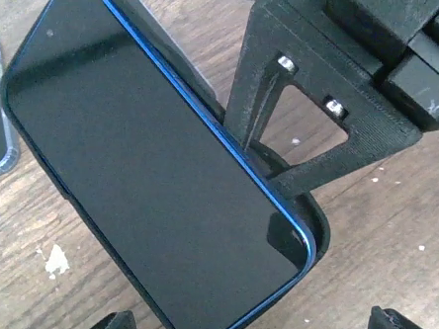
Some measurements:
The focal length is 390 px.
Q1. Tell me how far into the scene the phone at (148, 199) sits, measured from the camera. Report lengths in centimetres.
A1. around 15.4 cm

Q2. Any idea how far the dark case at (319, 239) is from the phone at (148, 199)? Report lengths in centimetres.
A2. around 6.8 cm

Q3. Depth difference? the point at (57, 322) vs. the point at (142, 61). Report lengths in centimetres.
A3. around 9.1 cm

